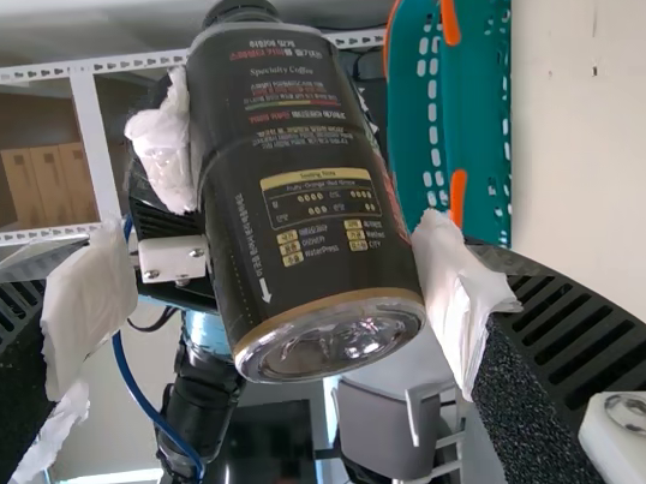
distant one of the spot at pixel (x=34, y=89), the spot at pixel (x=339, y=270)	the spot at pixel (x=34, y=89)
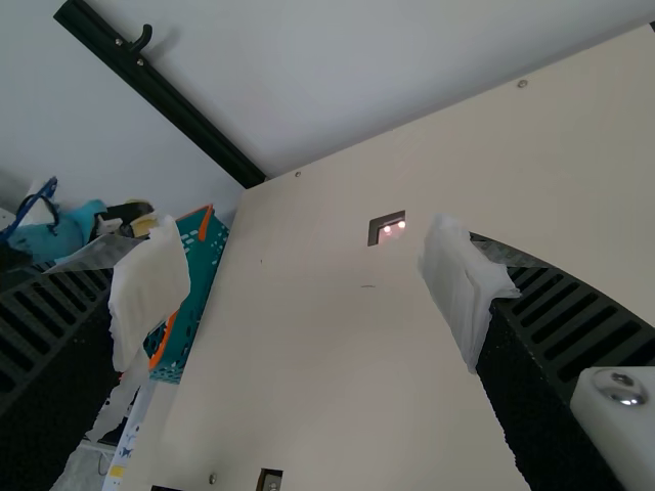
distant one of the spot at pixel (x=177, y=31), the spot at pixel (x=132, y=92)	the spot at pixel (x=132, y=92)
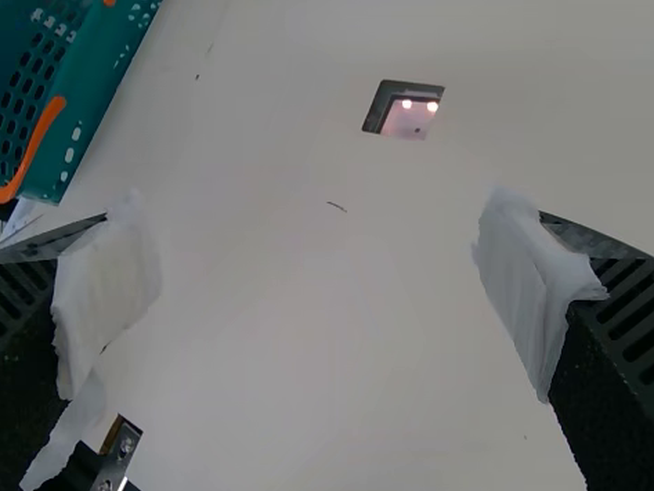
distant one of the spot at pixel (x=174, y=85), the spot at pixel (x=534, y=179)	the spot at pixel (x=174, y=85)
